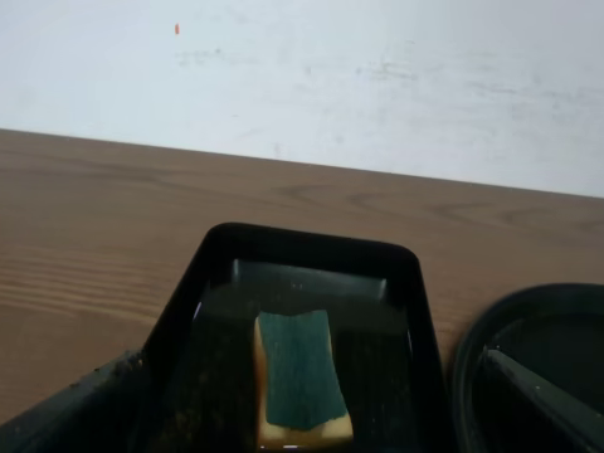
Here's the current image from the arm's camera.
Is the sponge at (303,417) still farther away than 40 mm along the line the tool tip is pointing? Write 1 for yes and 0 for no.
1
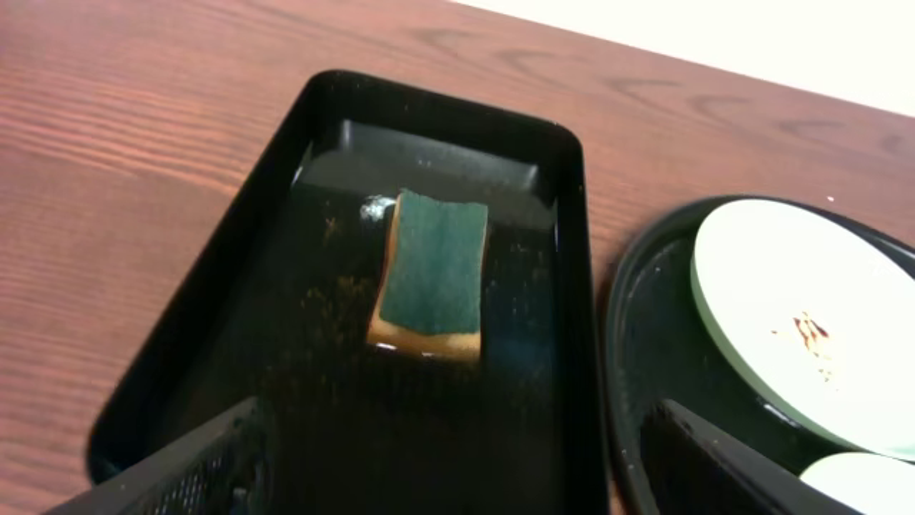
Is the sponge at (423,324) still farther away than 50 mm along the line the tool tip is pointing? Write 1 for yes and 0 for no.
1
